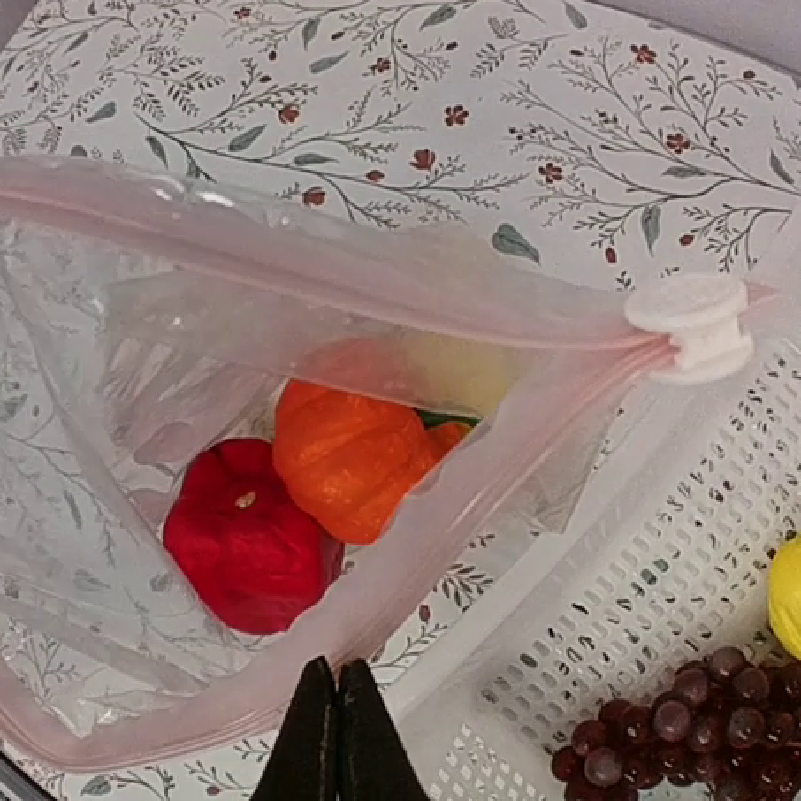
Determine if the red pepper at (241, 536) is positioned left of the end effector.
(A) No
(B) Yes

(B) Yes

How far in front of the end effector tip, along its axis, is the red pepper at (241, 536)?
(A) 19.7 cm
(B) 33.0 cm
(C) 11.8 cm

(C) 11.8 cm

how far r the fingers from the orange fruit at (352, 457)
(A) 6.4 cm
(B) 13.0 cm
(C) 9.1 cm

(B) 13.0 cm

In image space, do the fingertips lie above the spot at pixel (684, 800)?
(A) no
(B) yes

(B) yes

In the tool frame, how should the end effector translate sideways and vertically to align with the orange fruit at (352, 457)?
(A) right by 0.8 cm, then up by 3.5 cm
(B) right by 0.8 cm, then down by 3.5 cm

(B) right by 0.8 cm, then down by 3.5 cm

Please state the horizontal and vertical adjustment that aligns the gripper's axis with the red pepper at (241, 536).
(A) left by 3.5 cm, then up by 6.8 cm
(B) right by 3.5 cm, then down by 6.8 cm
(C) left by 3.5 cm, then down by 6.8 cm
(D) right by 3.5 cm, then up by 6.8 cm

(C) left by 3.5 cm, then down by 6.8 cm

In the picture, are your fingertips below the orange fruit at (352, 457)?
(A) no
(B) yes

(B) yes

